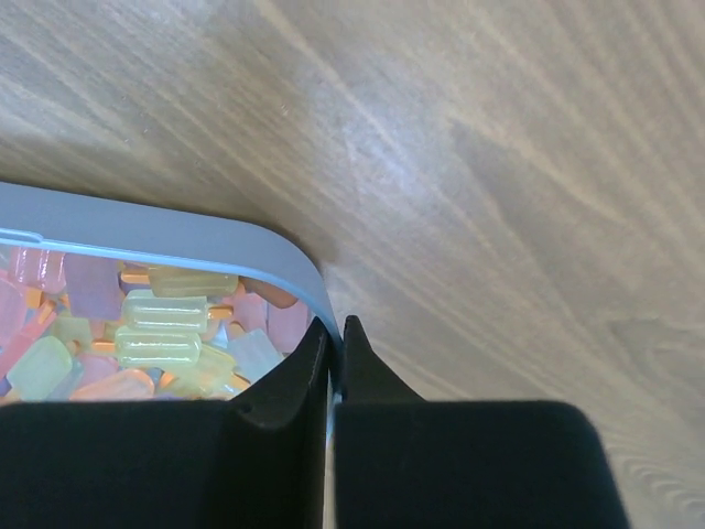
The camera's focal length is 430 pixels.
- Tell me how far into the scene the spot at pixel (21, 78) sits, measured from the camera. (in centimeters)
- It's roughly 12.2 centimeters from the lens.
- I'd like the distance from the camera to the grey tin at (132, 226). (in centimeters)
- It's roughly 12.6 centimeters from the lens.
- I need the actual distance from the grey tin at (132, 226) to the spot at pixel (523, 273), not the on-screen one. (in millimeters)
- It comes to 153 millimeters.
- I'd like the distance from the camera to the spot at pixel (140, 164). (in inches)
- Somewhere near 5.4 inches.
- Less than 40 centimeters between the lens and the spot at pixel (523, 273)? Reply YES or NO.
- YES.
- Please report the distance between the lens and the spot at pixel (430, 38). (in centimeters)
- 13.9 centimeters from the camera.
